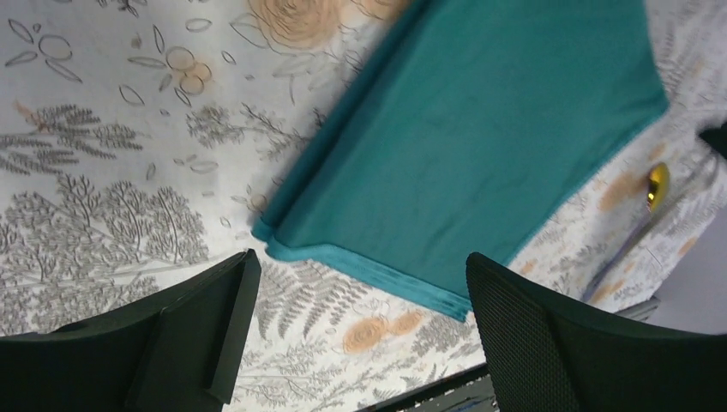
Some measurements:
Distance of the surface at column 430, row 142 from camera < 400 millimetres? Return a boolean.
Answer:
true
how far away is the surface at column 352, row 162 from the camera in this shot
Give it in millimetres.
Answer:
About 197 millimetres.
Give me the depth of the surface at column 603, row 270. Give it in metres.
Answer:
Approximately 0.473 metres.
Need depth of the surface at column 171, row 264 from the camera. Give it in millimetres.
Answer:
About 180 millimetres from the camera.
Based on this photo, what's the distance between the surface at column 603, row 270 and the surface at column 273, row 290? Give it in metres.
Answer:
roughly 0.444 metres
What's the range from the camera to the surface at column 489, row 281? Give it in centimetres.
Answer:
Maybe 11.8 centimetres.
